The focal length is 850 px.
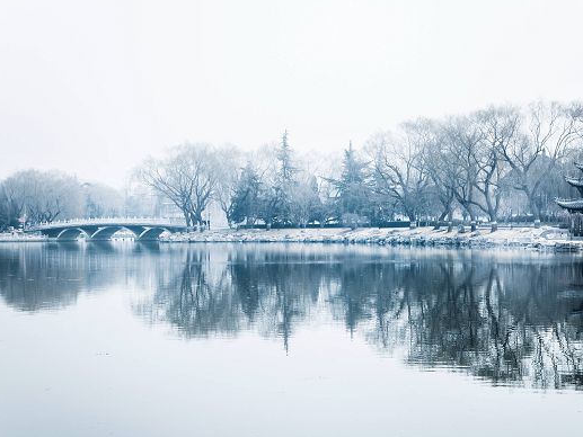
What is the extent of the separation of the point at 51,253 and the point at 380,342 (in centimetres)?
5131

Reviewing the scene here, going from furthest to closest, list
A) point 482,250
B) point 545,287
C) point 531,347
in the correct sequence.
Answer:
point 482,250 → point 545,287 → point 531,347

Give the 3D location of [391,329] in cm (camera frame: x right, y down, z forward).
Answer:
(256, 284, 2164)

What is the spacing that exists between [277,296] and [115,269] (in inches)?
737

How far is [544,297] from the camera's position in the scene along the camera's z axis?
89.7ft

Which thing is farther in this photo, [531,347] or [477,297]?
[477,297]

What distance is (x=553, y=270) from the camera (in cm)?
3843

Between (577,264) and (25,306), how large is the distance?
2757 cm

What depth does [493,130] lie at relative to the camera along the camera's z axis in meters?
68.7

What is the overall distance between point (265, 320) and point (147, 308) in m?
5.38

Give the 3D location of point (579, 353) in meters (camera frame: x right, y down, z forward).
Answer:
(6.04, 2.83, 17.67)

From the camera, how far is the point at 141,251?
7109 centimetres

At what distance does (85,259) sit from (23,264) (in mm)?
6332

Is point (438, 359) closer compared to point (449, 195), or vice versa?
point (438, 359)

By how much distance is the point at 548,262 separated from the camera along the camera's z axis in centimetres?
4395

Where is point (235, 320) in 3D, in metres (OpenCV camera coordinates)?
(-1.60, 2.90, 24.23)

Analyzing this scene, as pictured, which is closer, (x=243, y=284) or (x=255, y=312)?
(x=255, y=312)

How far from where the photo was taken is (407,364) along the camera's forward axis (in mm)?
17145

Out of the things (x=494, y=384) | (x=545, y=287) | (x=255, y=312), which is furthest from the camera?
(x=545, y=287)

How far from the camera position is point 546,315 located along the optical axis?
23.2 metres

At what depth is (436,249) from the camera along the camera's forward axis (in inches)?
2471

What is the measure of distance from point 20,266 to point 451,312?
32.2 meters

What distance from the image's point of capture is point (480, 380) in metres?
15.4
